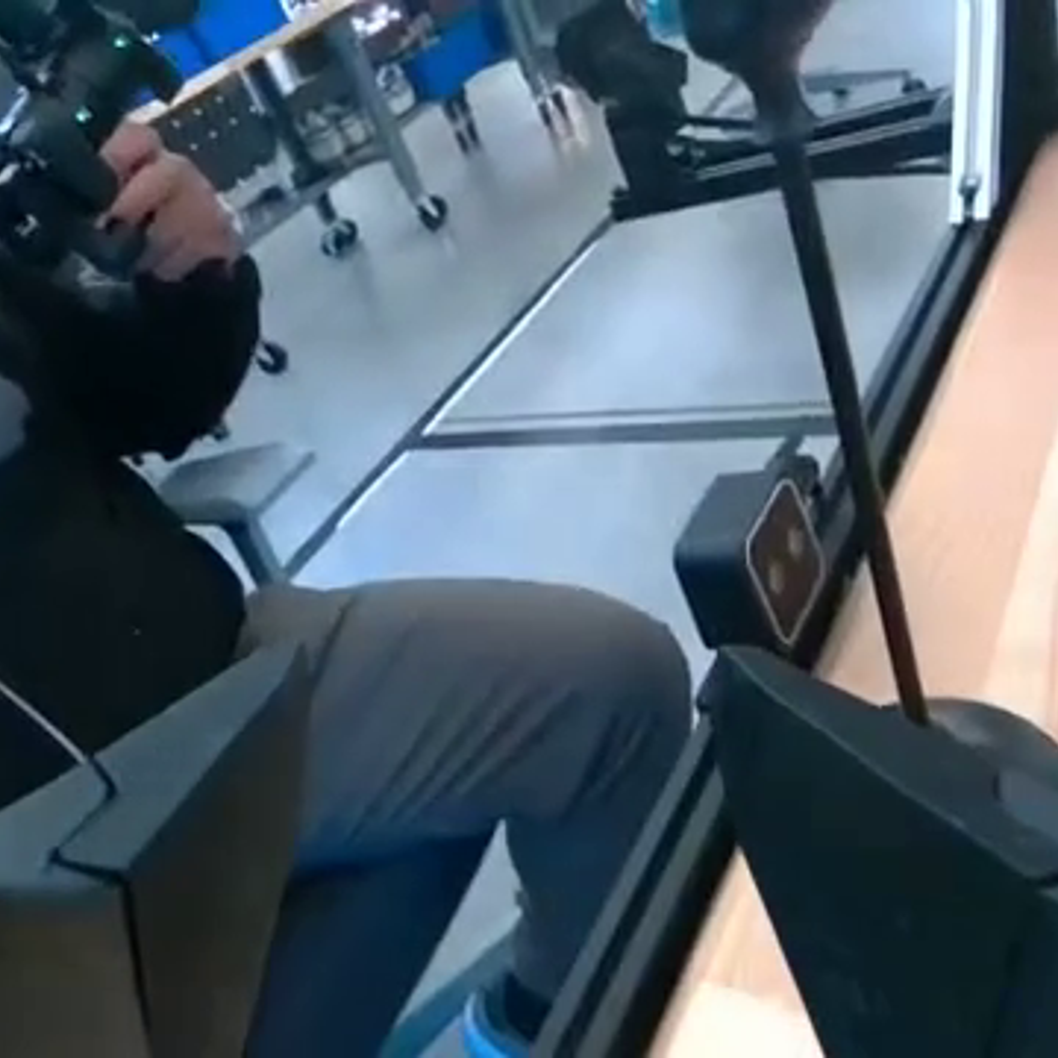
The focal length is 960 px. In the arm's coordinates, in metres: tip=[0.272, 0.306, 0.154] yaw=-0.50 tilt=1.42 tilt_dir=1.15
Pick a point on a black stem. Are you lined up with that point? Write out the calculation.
Black stem: pixel (847, 442)
Going straight down, the gripper lands: below the picture
Error right in the picture ≈ 0.062 m
Error up in the picture ≈ 0.093 m
Picture right, in the arm's axes = (cos(yaw), sin(yaw)) = (cos(-0.50), sin(-0.50)) = (0.878, -0.479)
Picture up, in the arm's axes = (-sin(yaw), cos(yaw)) = (0.479, 0.878)
Move = error right × picture right + error up × picture up = 0.062 × (0.878, -0.479) + 0.093 × (0.479, 0.878) = (0.099, 0.052) m
Target = tip + move = (0.272, 0.306) + (0.099, 0.052) = (0.371, 0.358) m
Length of the move = √(0.099² + 0.052²) = 0.112 m
Lined up (within 0.02 m)? 0.112 ≥ 0.02, so no
